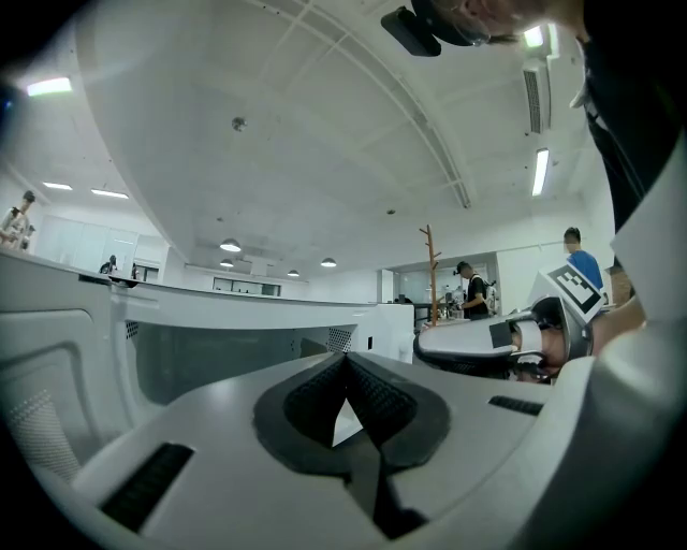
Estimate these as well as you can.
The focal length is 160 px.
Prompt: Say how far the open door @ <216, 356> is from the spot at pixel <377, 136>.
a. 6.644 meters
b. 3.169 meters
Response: b. 3.169 meters

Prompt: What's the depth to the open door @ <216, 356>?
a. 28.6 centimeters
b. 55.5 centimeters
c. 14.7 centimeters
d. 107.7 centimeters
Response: a. 28.6 centimeters

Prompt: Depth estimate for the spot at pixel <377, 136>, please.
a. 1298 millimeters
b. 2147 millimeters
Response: b. 2147 millimeters

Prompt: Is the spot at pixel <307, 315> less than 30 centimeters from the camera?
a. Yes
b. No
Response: a. Yes

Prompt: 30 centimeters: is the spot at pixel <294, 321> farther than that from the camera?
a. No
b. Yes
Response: a. No

